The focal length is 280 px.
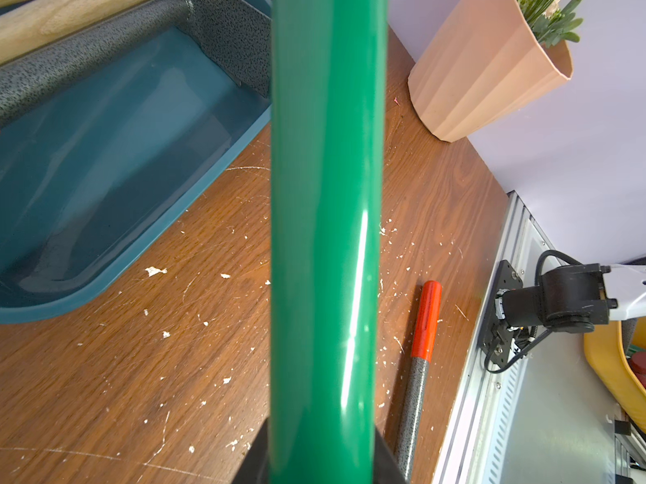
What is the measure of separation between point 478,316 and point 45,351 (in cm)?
54.3

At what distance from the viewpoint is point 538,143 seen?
1.962 ft

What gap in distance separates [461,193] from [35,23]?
0.580 meters

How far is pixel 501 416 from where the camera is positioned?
1.405ft

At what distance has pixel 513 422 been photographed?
1.441 ft

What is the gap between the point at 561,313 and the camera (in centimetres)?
41.0

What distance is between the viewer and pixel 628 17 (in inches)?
17.82

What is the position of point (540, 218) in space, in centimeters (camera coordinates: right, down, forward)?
(52.1, -5.0, 69.0)

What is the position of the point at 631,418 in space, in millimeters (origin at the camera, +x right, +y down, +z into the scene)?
(712, 380, 630)

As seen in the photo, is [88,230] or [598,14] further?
[598,14]

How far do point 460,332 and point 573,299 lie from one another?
0.156 meters

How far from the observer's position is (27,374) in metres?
0.178

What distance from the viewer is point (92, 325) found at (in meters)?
0.204

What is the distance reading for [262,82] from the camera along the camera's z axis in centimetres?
32.7

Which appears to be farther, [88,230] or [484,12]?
[484,12]

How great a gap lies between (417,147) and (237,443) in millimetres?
490

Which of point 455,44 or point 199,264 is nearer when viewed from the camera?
point 199,264

